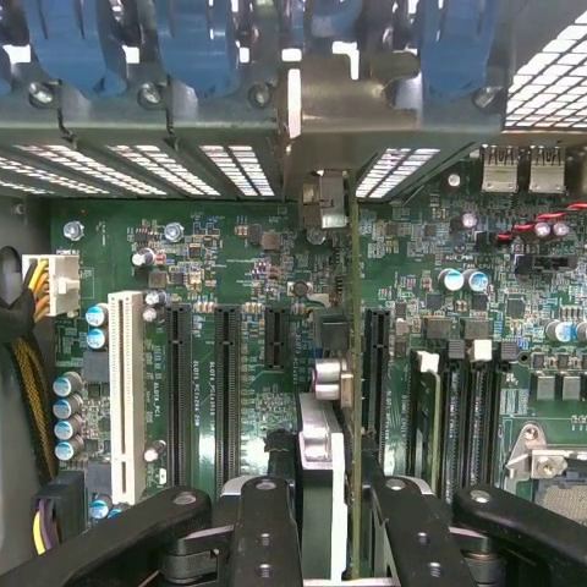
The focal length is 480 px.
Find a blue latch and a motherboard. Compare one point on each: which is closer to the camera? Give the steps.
Blue latch: at (76, 36), depth ≈ 7.4 cm
Motherboard: at (554, 398), depth ≈ 19.8 cm
Comparison: 7.4 < 19.8
Closer: blue latch
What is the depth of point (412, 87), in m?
0.086
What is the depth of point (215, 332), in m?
0.199
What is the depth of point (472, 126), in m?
0.090
